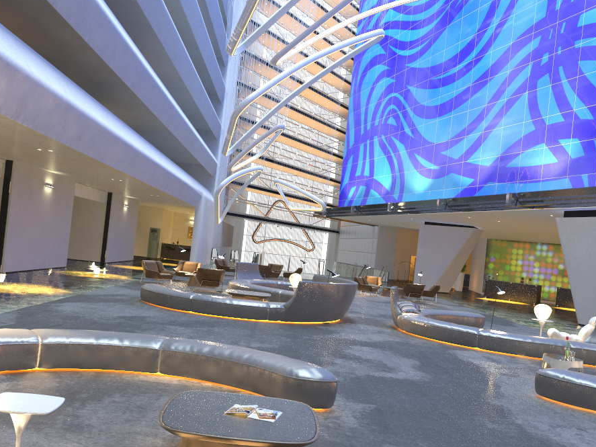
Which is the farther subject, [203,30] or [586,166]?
[203,30]

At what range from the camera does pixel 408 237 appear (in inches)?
1971

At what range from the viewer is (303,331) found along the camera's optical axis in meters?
12.3

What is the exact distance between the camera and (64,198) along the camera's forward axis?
22.3 meters

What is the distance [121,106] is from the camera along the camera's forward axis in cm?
2447

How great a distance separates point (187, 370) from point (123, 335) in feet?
3.03

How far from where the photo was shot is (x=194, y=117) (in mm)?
37673

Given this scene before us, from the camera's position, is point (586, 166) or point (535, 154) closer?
point (586, 166)

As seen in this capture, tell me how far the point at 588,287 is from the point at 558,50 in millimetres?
9587

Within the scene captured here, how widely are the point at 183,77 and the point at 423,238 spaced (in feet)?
57.3

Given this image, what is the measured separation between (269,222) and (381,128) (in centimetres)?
1668

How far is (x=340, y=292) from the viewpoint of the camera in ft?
45.9

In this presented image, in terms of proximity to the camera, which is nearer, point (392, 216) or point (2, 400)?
point (2, 400)

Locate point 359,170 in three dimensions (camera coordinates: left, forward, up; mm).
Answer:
(-4242, 41217, 3639)

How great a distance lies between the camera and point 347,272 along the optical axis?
57.4 meters

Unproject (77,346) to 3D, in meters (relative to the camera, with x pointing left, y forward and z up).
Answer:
(2.54, 6.74, -1.41)

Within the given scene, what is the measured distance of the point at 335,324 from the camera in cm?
1398

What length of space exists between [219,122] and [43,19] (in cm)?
2389

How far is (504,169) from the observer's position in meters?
26.6

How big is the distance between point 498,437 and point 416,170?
28.7 metres

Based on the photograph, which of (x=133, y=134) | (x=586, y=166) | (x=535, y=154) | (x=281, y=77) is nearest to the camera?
(x=133, y=134)

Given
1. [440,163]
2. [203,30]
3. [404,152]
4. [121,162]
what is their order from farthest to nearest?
[404,152] > [440,163] > [203,30] > [121,162]

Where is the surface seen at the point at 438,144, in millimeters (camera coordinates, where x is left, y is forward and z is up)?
(-7457, 32036, 4169)
